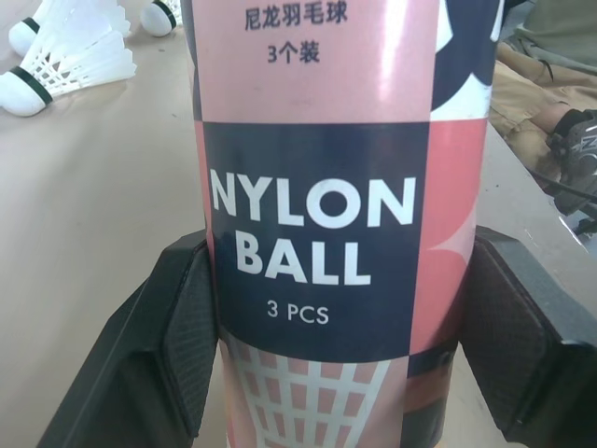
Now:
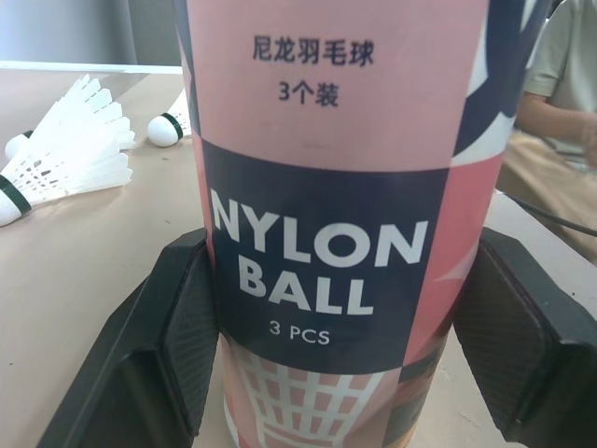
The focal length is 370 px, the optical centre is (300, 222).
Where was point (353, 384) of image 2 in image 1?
moved
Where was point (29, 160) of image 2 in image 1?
[41, 53]
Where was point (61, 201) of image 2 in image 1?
[75, 93]
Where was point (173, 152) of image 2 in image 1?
[168, 43]
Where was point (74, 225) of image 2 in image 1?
[90, 114]
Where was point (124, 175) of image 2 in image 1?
[129, 70]
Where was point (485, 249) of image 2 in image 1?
on the gripper
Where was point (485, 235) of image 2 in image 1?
on the gripper
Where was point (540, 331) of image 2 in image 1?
on the gripper
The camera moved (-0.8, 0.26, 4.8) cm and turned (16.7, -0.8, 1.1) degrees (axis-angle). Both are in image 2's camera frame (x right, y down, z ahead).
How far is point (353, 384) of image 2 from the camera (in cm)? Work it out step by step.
Match in image 1: it moved, so can't triangulate
Depth ≈ 7.0 cm
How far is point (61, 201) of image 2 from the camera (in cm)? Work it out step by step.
Match in image 1: (75, 93)
Lens distortion: small
Without the rotation = (75, 93) rotated by (-16.7, 0.8, -1.1) degrees = (92, 210)
Shift in x = 92 - 61 = 31 px
Pixels from centre = 92 - 300 = -208 px
Depth = (focal length × move right - pixels from centre × move ahead) / shift = (370 × (-0.8) - (-208) × 4.8) / 31 = (-296 - (-998.4)) / 31 = 702.4 / 31 = 22.7 cm
